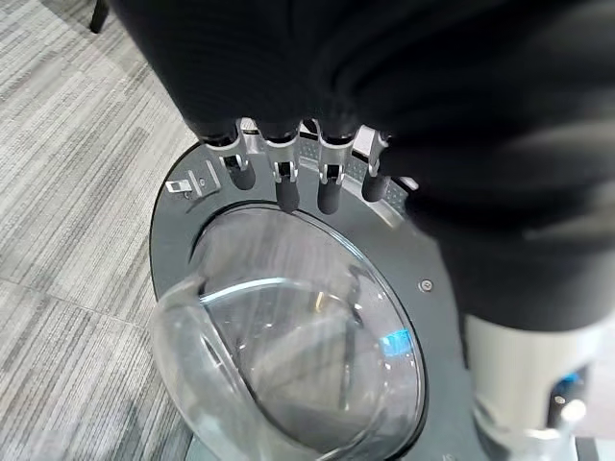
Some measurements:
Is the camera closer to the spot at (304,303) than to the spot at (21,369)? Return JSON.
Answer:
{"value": true}
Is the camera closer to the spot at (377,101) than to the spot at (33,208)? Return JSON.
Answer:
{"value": true}
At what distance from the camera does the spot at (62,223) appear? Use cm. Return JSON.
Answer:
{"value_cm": 50.3}
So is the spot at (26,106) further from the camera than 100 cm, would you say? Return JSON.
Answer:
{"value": false}
